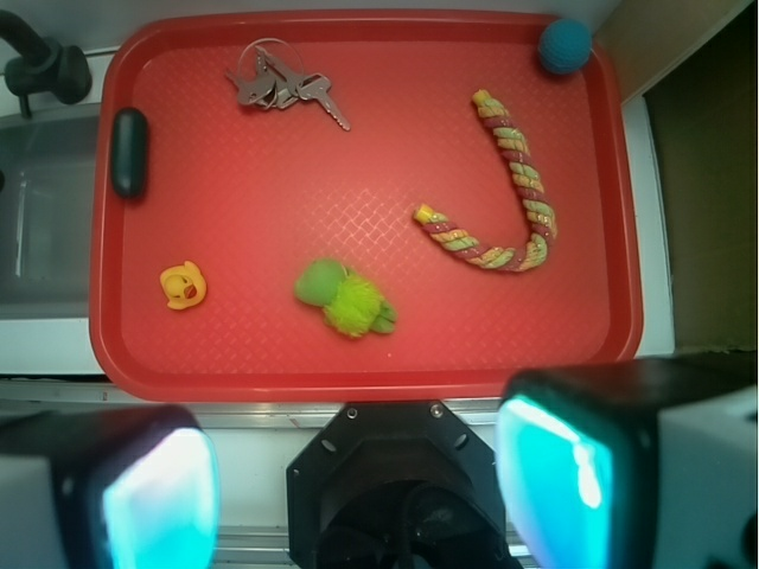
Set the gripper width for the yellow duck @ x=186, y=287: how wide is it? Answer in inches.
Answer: approximately 1.2 inches
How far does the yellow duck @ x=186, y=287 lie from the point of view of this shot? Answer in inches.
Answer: approximately 10.9 inches
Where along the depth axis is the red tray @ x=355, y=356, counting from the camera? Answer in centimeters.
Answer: approximately 28.2 centimeters
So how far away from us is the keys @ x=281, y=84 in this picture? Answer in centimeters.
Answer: approximately 29.2 centimeters
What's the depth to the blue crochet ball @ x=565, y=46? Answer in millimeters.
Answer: approximately 275 millimeters
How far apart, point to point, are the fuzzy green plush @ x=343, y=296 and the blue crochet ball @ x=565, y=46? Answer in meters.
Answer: approximately 0.248 meters
